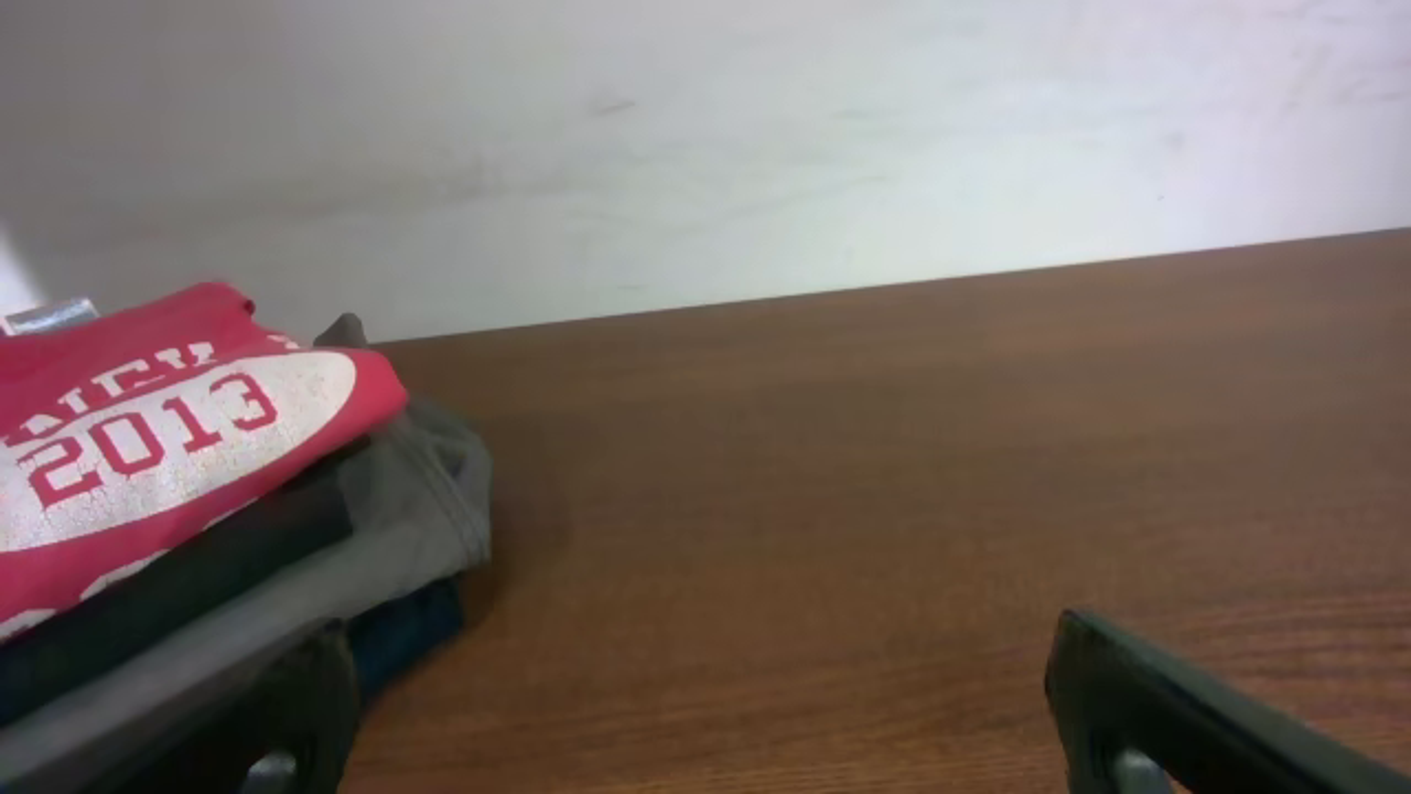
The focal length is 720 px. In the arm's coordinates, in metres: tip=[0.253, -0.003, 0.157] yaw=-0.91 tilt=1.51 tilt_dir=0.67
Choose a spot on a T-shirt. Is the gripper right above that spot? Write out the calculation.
T-shirt: at (173, 409)
Spot straight below the gripper: below the picture
Error right in the picture ≈ -0.203 m
Error up in the picture ≈ 0.161 m
Picture right, in the arm's axes = (cos(yaw), sin(yaw)) = (cos(-0.91), sin(-0.91)) = (0.614, -0.790)
Picture up, in the arm's axes = (-sin(yaw), cos(yaw)) = (0.790, 0.614)
Move = error right × picture right + error up × picture up = -0.203 × (0.614, -0.790) + 0.161 × (0.790, 0.614) = (0.003, 0.259) m
New position = tip + move = (0.253, -0.003) + (0.003, 0.259) = (0.256, 0.256) m
Length of the move = √(0.003² + 0.259²) = 0.259 m
Lined up (within 0.02 m)? 0.259 ≥ 0.02, so no
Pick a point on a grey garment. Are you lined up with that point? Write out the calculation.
Grey garment: at (413, 484)
Spot straight below the gripper: below the picture
Error right in the picture ≈ -0.144 m
Error up in the picture ≈ 0.197 m
Picture right, in the arm's axes = (cos(yaw), sin(yaw)) = (cos(-0.91), sin(-0.91)) = (0.614, -0.790)
Picture up, in the arm's axes = (-sin(yaw), cos(yaw)) = (0.790, 0.614)
Move = error right × picture right + error up × picture up = -0.144 × (0.614, -0.790) + 0.197 × (0.790, 0.614) = (0.067, 0.235) m
New position = tip + move = (0.253, -0.003) + (0.067, 0.235) = (0.320, 0.232) m
Length of the move = √(0.067² + 0.235²) = 0.244 m
Lined up (within 0.02 m)? 0.244 ≥ 0.02, so no
